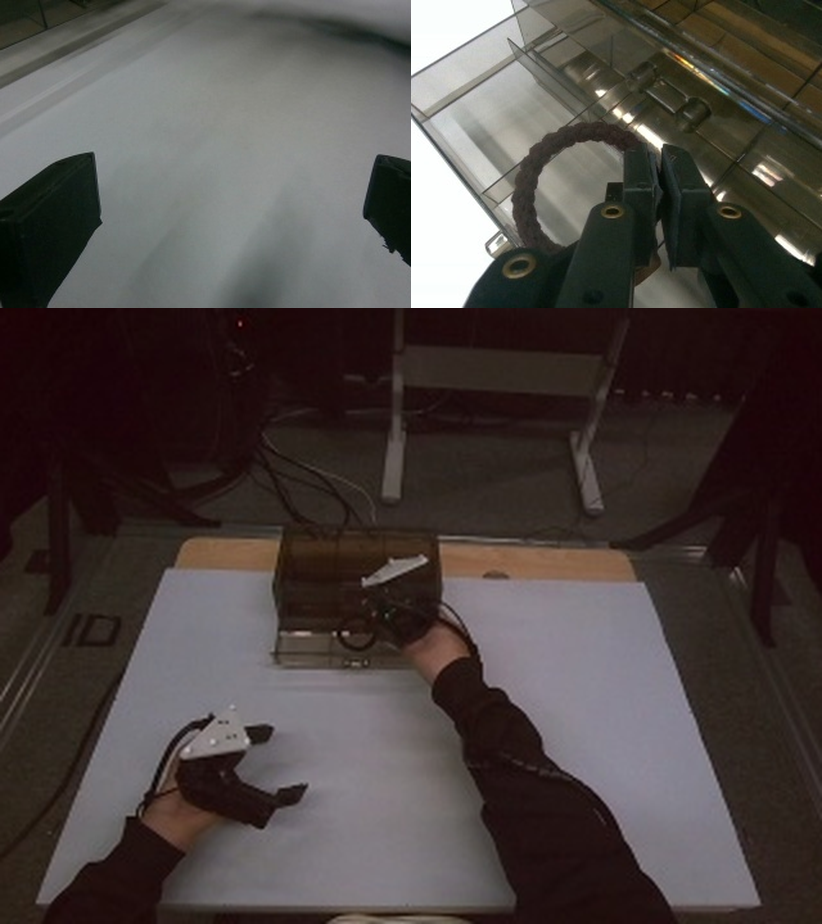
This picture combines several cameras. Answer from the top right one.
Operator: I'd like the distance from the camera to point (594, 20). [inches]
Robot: Approximately 4.7 inches.
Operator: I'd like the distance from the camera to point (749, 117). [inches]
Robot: Approximately 3.6 inches.
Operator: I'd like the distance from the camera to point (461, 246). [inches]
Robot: Approximately 6.3 inches.
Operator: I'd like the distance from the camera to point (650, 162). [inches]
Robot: Approximately 3.7 inches.
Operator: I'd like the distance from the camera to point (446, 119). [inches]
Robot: Approximately 7.9 inches.
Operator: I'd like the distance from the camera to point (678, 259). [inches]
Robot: Approximately 3.1 inches.
